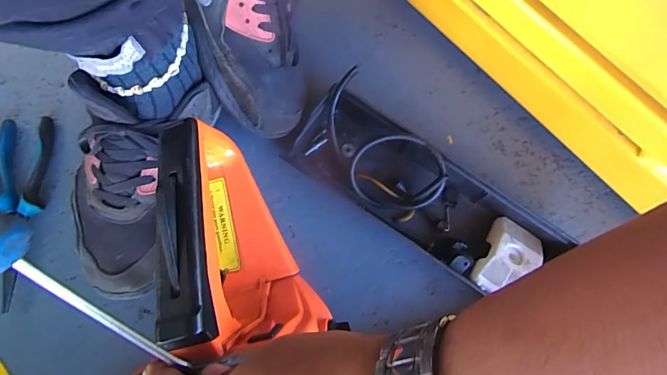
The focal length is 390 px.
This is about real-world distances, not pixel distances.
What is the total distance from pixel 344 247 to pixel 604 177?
0.897 ft

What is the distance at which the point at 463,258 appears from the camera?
1.174 feet

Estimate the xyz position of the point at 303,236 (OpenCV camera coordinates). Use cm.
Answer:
(-3.1, 5.0, 39.5)

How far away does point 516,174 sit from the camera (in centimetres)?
42.1

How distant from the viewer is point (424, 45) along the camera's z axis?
17.90 inches

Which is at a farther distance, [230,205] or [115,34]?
[230,205]

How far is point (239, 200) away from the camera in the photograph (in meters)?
0.315

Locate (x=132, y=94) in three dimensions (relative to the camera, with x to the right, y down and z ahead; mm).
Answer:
(-156, -72, 300)

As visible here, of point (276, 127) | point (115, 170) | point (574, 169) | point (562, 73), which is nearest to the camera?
point (562, 73)

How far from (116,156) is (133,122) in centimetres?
3.4

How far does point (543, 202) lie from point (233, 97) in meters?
0.336

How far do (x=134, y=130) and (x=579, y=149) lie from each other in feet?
1.383

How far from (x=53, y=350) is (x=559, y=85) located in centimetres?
50.8

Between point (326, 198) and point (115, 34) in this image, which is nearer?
point (115, 34)

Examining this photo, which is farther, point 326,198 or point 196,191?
point 326,198

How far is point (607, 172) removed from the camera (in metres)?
0.384

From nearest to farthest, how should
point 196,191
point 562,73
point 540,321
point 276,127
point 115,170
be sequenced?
point 540,321, point 196,191, point 562,73, point 115,170, point 276,127

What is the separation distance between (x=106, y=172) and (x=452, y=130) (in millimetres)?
345

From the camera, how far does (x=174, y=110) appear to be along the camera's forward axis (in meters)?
0.326

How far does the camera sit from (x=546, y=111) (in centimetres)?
40.0

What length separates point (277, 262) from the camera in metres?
0.303

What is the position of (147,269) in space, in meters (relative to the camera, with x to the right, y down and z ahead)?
(-0.166, 0.073, 0.344)

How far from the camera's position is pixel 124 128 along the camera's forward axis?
31.0 centimetres
